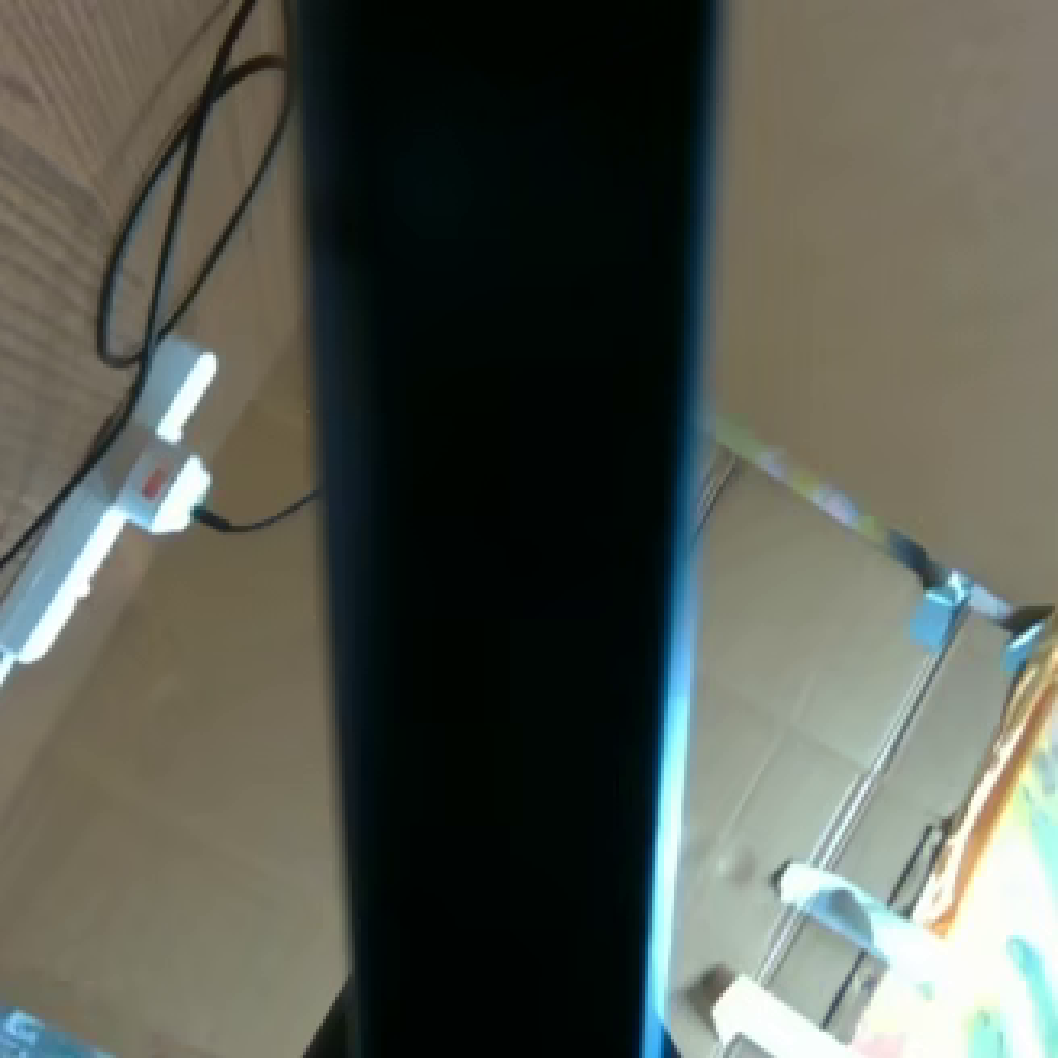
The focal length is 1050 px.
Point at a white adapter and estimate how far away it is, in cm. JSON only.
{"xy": [140, 488], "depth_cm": 57.3}
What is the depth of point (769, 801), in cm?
109.0
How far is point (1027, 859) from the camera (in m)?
1.136
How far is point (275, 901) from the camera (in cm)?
102.3
